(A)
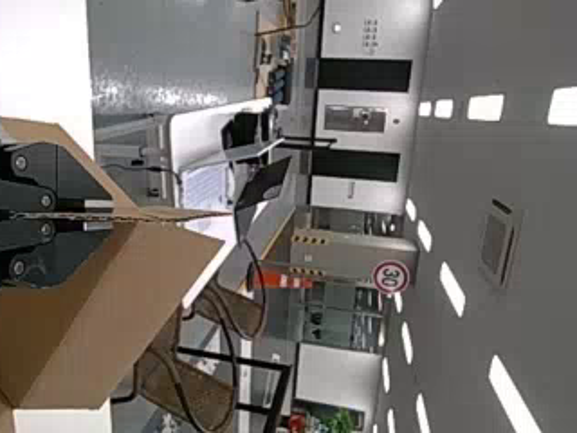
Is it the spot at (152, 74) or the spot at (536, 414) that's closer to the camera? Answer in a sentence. That's the spot at (152, 74).
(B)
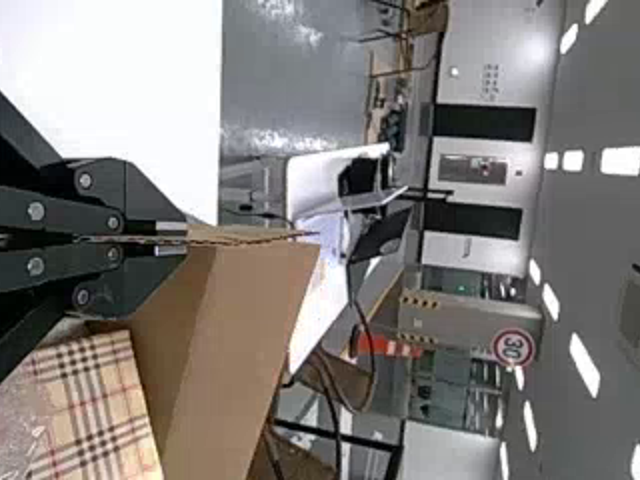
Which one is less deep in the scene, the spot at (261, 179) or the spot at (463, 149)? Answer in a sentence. It looks like the spot at (261, 179) is nearer.
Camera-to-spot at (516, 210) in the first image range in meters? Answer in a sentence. I'd say 3.6 m.
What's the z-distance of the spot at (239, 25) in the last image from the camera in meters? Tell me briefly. 2.3 m.
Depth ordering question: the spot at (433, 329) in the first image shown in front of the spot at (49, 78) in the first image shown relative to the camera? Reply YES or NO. NO
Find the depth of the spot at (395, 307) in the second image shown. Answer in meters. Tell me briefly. Around 8.5 m.
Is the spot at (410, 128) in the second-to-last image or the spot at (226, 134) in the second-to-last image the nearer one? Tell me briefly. The spot at (226, 134) in the second-to-last image.
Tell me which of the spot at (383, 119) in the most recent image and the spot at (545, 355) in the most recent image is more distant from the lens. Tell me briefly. The spot at (545, 355) in the most recent image.
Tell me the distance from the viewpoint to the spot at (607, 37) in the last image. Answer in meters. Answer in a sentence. The spot at (607, 37) in the last image sits about 5.2 m away.
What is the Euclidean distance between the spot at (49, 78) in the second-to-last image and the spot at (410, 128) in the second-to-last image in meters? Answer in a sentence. I get 9.8 m.
